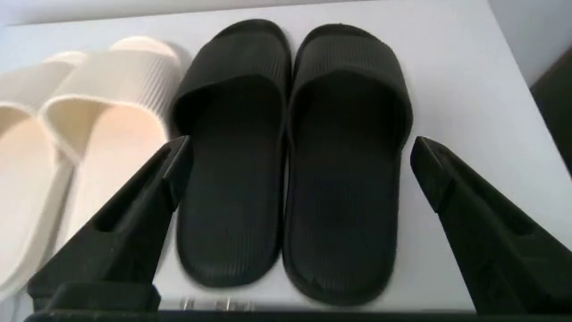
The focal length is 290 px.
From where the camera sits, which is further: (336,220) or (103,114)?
(103,114)

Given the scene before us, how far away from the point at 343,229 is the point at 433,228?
7.0 centimetres

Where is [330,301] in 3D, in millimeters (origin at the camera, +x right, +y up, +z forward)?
(33, -102, 210)

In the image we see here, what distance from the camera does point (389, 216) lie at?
226 millimetres

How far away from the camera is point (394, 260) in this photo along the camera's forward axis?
0.217 metres

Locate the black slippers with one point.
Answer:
[294,153]

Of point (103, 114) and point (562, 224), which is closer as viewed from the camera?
point (562, 224)

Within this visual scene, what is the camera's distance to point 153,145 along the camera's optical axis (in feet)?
0.990

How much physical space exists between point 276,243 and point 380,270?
80 mm

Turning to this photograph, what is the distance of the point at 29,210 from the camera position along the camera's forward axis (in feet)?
0.863

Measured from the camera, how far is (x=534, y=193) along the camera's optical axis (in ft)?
0.756

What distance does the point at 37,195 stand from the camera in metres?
0.270

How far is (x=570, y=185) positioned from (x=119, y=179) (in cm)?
39.4

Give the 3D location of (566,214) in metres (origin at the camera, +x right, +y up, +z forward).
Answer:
(0.214, -0.041, 0.220)

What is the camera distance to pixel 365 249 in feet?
0.721

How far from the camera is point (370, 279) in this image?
0.212m

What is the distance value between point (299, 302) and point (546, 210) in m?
0.201
